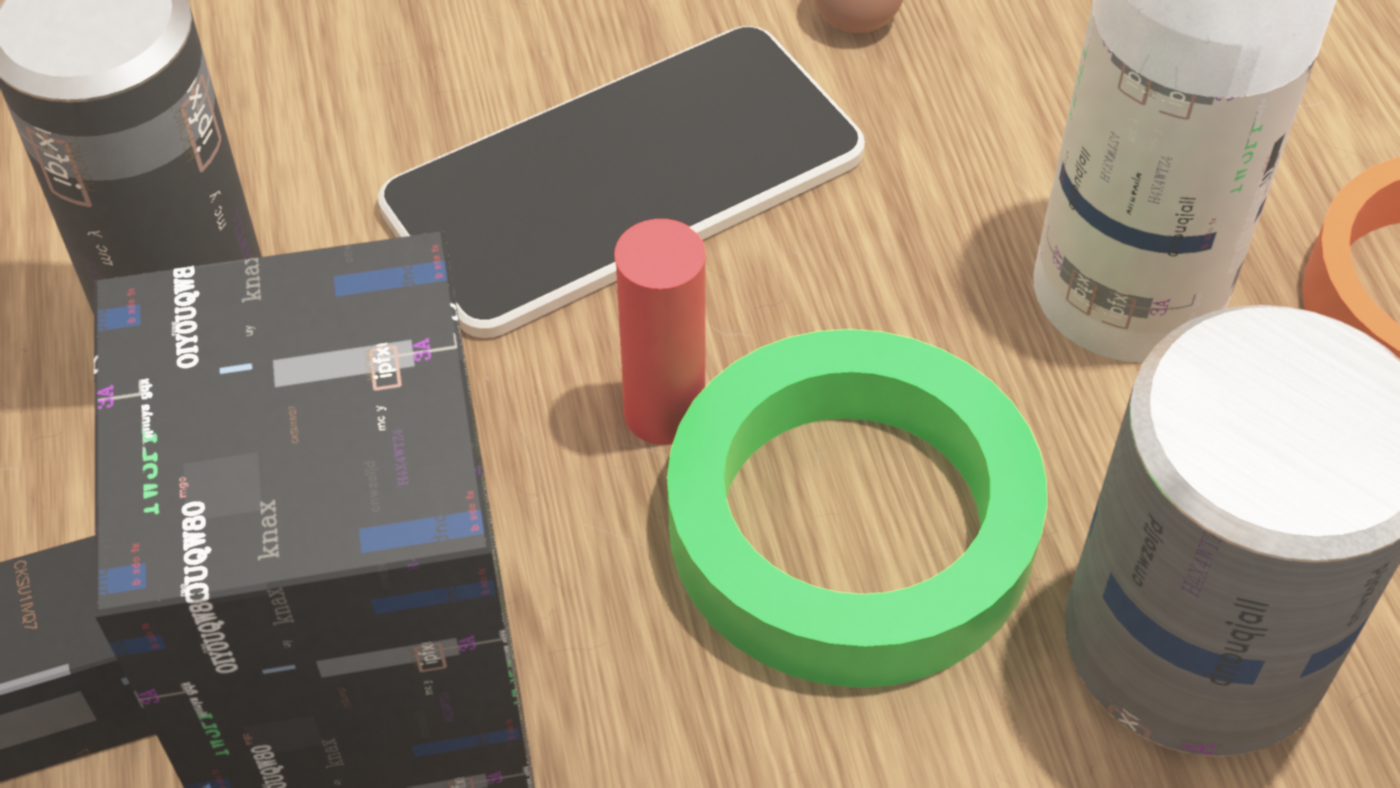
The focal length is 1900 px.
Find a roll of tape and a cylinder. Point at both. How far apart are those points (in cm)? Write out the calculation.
Roll of tape: at (829, 620), depth ≈ 51.5 cm
Cylinder: at (660, 325), depth ≈ 53.1 cm
Offset in the image plane ≈ 9.3 cm
Depth offset = 53.1 − 51.5 = 1.6 cm
Straight-line distance = √(offset in the image plane² + depth offset²) = √(9.3² + 1.6²) = 9.4 cm
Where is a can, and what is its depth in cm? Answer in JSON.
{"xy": [1239, 529], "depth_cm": 43.2}
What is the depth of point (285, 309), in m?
0.346
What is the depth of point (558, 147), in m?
0.640
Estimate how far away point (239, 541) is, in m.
0.317
